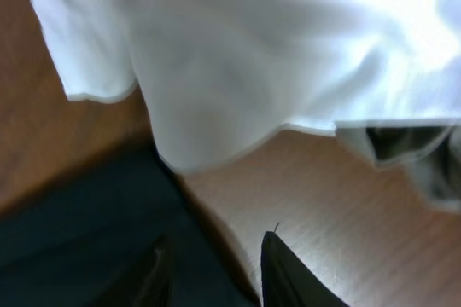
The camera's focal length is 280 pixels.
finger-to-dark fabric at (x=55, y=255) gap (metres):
0.119
